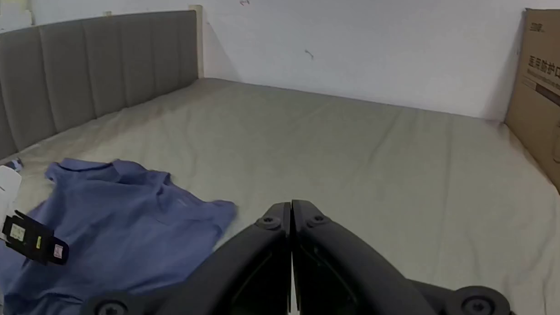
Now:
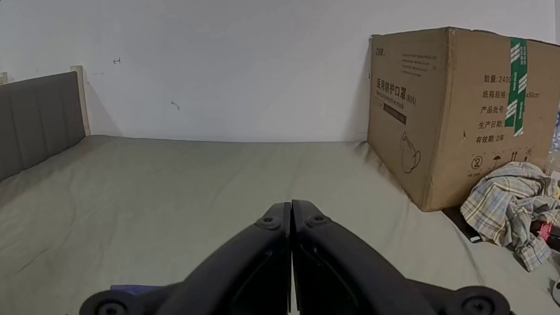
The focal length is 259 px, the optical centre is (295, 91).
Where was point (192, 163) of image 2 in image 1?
[332, 118]
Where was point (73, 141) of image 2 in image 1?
[185, 82]
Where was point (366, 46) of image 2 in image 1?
[519, 19]
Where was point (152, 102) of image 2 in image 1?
[282, 49]
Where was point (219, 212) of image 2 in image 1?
[380, 178]
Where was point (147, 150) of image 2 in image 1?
[275, 98]
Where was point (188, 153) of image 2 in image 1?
[323, 106]
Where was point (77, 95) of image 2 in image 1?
[194, 35]
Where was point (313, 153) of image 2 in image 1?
[458, 125]
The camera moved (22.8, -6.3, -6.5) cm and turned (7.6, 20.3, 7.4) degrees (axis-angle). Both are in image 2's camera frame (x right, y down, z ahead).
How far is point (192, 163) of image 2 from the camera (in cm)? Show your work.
Match in image 1: (332, 118)
Lens distortion: too large to triangulate
Estimated depth: about 91.5 cm
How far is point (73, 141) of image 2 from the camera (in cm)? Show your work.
Match in image 1: (185, 82)
Lens distortion: too large to triangulate
Estimated depth: about 100.5 cm
